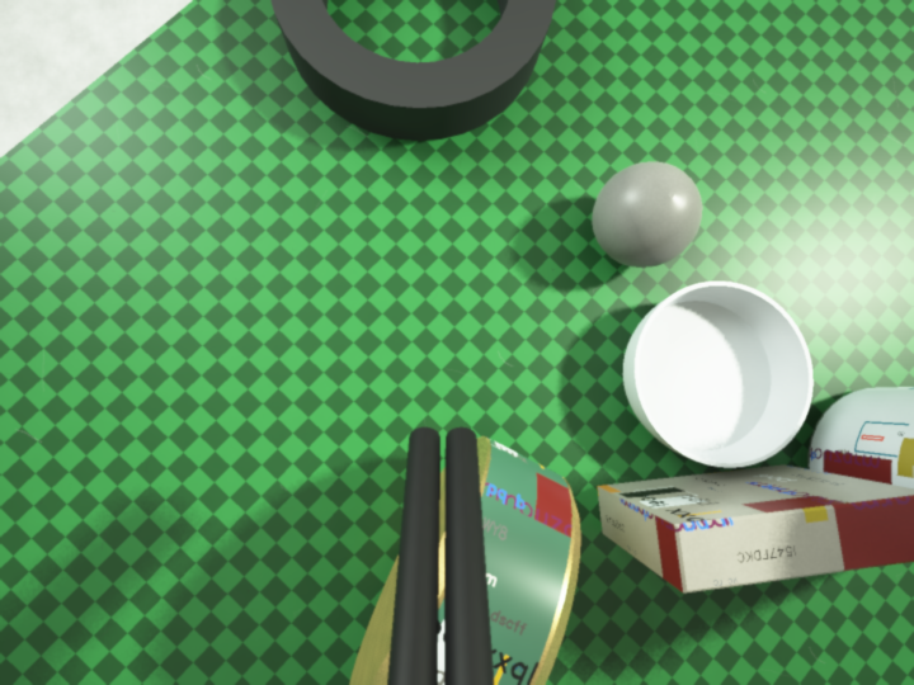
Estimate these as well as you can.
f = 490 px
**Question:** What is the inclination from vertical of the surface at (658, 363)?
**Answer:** 90°.

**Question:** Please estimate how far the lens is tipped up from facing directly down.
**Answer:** 8°.

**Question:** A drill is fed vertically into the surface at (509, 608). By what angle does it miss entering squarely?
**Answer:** 17°.

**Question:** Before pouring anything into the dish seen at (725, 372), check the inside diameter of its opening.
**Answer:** 7 cm.

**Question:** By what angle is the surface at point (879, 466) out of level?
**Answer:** 90°.

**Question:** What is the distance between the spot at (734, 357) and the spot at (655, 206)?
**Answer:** 8 cm.

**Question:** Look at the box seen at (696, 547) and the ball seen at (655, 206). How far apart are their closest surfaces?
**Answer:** 8 cm.

